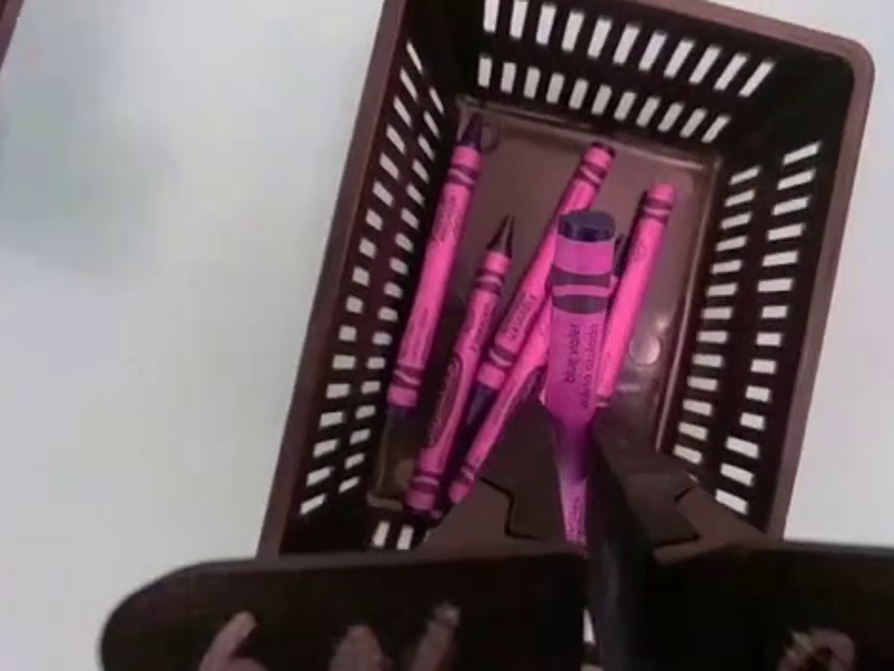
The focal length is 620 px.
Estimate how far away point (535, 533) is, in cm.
6.4
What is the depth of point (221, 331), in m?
0.18
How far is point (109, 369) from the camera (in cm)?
17.9
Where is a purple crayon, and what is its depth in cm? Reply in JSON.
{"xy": [468, 156], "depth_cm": 17.9}
